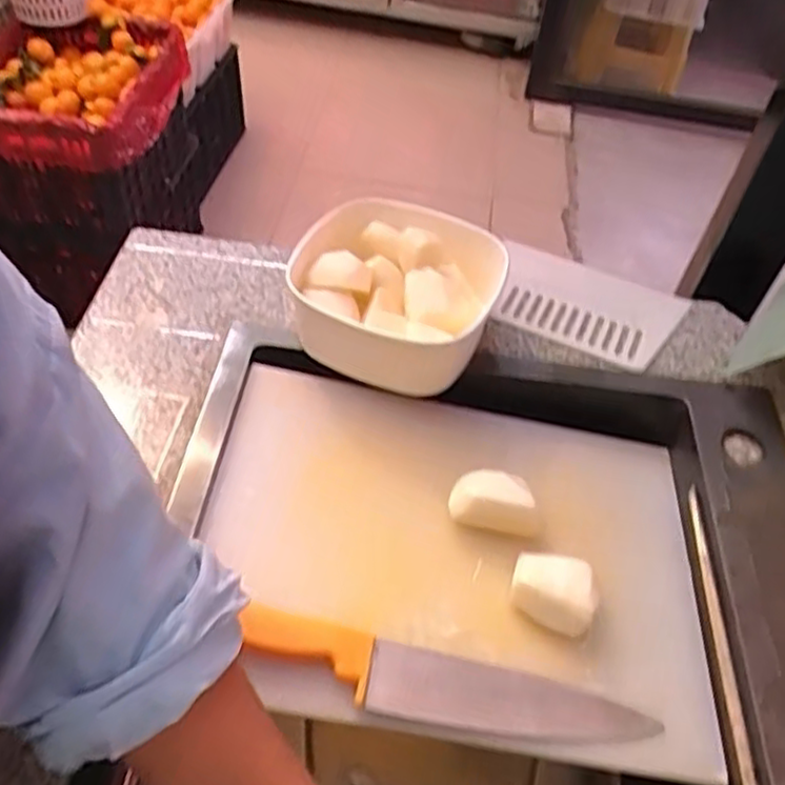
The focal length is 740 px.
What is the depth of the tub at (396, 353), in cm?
60.9
